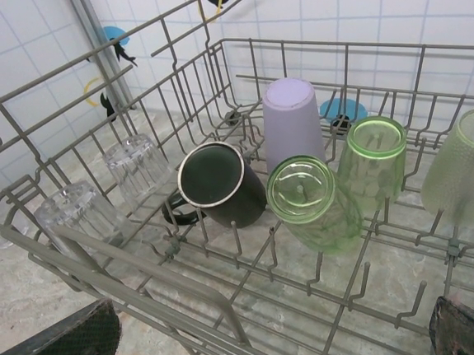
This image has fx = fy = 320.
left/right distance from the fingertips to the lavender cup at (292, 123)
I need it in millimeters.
23 mm right
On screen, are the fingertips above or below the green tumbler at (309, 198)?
Below
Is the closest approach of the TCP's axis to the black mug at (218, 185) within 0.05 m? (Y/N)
N
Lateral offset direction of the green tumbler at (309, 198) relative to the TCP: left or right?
Right
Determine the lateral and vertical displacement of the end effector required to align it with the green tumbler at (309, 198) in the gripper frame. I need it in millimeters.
31 mm right, then 44 mm down
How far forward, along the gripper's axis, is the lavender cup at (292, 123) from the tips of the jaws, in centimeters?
Approx. 29.5 cm
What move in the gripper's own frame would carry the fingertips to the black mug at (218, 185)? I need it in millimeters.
58 mm left, then 69 mm down, then 251 mm forward
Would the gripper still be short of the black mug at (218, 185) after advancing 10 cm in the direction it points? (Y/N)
Y
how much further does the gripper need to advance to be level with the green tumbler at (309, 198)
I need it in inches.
Approx. 6.7 in
